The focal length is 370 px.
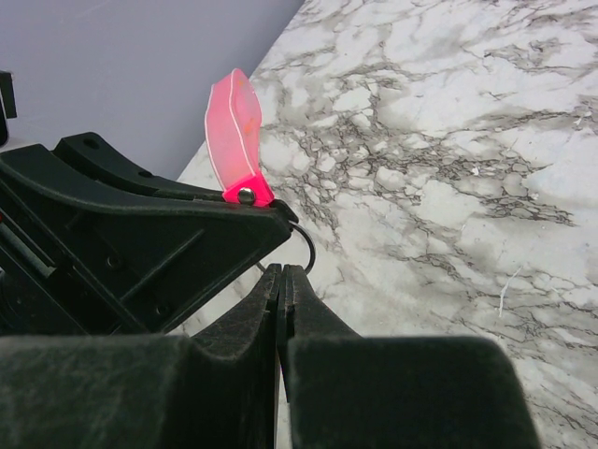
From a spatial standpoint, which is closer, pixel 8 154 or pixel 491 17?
pixel 8 154

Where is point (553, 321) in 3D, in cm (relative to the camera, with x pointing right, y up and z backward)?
(17.5, -6.6, -25.1)

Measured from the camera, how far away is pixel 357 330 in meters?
0.328

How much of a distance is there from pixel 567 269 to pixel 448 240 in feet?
0.287

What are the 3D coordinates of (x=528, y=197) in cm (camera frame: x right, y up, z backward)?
(18.6, 2.3, -29.8)

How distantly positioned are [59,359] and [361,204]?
369 mm

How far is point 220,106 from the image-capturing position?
162 millimetres

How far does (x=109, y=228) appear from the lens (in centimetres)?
15.9

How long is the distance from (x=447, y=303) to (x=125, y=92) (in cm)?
56.1

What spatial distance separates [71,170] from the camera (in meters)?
0.158

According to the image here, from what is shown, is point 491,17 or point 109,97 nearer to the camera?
point 491,17

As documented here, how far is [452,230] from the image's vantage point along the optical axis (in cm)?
32.1

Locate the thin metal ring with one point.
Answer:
(307,245)

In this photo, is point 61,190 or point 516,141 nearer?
point 61,190

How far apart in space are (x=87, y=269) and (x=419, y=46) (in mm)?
450

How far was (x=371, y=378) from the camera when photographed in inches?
1.26

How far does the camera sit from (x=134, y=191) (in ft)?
0.553

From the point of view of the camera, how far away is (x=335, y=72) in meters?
0.521
